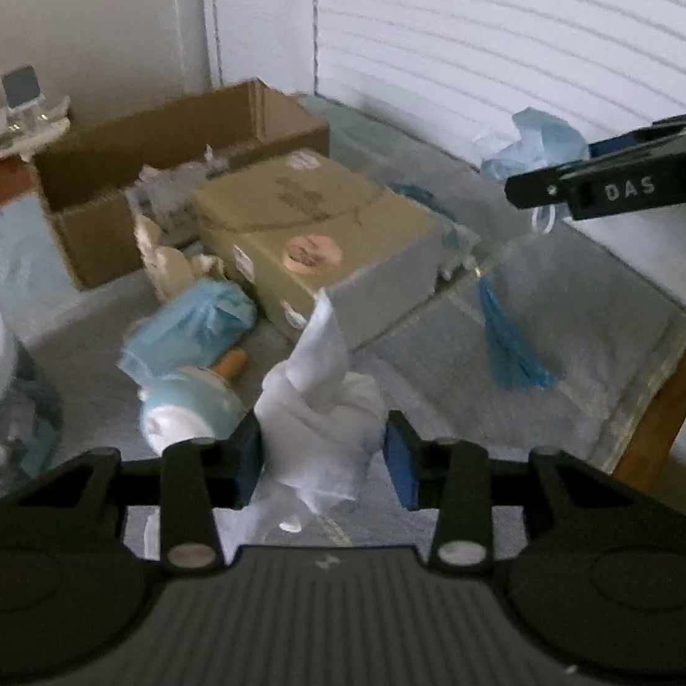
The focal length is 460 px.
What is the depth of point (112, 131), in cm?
35.5
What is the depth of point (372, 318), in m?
0.26
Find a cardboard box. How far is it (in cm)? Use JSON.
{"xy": [295, 224], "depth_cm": 25.0}
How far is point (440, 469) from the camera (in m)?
0.10
